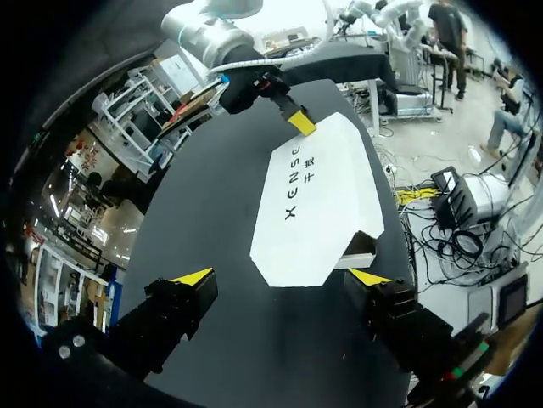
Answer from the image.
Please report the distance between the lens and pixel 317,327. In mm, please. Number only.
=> 179
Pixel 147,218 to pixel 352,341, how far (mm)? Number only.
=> 654
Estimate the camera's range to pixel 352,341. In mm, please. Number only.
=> 153
